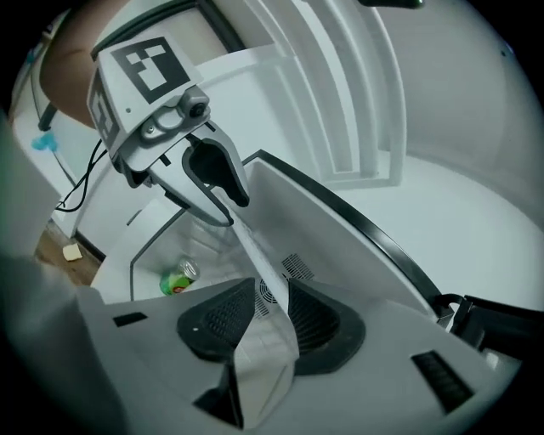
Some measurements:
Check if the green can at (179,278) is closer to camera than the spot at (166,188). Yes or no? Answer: no
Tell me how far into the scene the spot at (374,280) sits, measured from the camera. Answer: The z-distance from the camera to the spot at (374,280) is 13.5cm.
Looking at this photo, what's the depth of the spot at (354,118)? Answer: The spot at (354,118) is at a depth of 62.9cm.
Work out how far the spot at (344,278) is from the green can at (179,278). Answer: Straight-line distance, the spot at (344,278) to the green can at (179,278): 37.1cm.
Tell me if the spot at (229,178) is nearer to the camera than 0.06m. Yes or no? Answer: no
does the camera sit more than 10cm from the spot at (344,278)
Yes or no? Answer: yes
